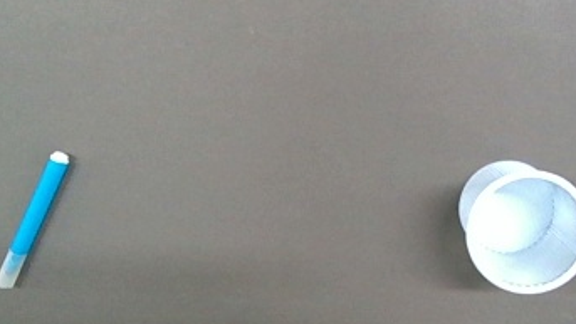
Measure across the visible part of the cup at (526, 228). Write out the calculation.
Physical size: about 9.4 cm
Opposite edges: (526, 165), (526, 292)
Apparent size = 292 - 165 = 127 px
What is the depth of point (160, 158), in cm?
55.6
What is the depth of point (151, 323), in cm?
57.7
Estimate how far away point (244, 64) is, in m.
0.543
